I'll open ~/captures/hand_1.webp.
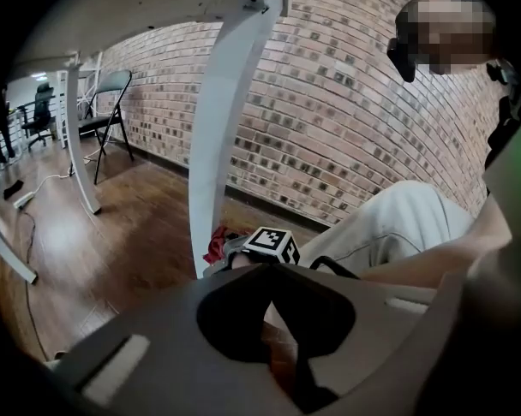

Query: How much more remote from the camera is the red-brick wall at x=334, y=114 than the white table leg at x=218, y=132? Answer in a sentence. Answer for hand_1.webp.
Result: The red-brick wall at x=334, y=114 is farther from the camera than the white table leg at x=218, y=132 by 32.8 cm.
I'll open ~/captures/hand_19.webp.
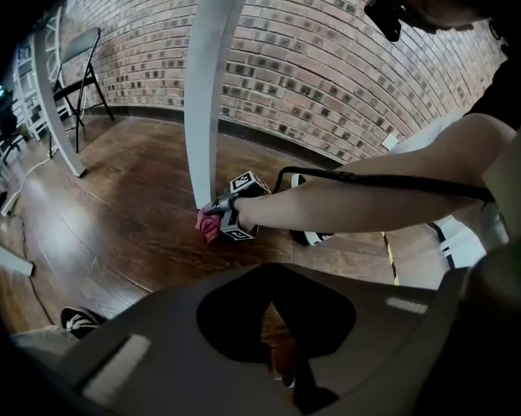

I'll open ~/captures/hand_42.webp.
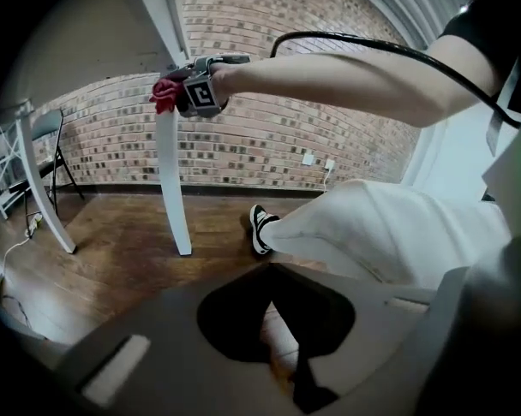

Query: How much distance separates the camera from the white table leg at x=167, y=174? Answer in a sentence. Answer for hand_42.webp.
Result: The estimated depth of the white table leg at x=167, y=174 from the camera is 34.3 cm.
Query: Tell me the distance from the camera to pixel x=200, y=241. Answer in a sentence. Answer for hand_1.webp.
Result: The distance between the camera and pixel x=200, y=241 comes out to 28.9 cm.
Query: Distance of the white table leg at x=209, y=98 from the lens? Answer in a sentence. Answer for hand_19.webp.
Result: The distance from the camera to the white table leg at x=209, y=98 is 15.7 cm.
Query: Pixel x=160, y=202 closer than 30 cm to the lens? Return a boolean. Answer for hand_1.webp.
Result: False
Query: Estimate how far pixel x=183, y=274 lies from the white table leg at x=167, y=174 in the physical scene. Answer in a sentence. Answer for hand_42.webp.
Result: The Euclidean distance from the white table leg at x=167, y=174 to pixel x=183, y=274 measures 41.0 cm.
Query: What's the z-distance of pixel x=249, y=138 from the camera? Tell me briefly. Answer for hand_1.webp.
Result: The depth of pixel x=249, y=138 is 65.6 cm.
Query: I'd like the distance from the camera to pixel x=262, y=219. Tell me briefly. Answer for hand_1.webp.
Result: Pixel x=262, y=219 is at a depth of 82.4 cm.
